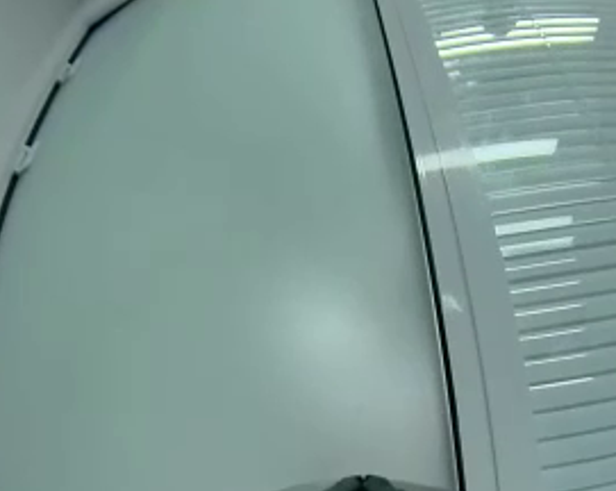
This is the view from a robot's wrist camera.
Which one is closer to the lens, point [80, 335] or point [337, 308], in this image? point [337, 308]
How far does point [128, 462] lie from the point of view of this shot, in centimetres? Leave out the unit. 32.5
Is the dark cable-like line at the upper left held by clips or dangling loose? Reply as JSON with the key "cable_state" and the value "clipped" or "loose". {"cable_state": "clipped"}
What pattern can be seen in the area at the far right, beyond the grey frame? It has a pattern of roughly horizontal, parallel lines like blind slats.
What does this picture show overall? A smooth, pale grey-green surface fills most of the view, with a dark cable-like line curving along the upper left and a grey frame beside a glossy, slatted-looking area on the right.
